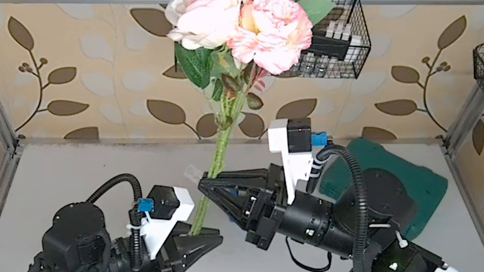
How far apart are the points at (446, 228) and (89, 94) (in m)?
0.902
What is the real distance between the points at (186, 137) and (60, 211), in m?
0.772
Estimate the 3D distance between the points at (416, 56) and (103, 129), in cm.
78.8
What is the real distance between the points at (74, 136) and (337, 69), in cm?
70.1
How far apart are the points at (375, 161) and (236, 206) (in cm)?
68.8
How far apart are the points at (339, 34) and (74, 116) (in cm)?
69.6
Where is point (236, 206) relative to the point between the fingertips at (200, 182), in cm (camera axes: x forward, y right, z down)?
1.2, 4.4, 3.0
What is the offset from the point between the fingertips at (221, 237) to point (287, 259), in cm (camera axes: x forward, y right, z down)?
-3.4, 8.3, 2.5
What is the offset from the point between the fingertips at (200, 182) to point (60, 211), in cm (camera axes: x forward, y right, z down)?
-4.8, -15.5, 3.2
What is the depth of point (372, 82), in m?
1.119
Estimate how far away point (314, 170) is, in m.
0.526
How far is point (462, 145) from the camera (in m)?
1.234
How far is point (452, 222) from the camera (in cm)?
107.1
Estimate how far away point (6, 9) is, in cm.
98.1
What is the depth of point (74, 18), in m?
0.994
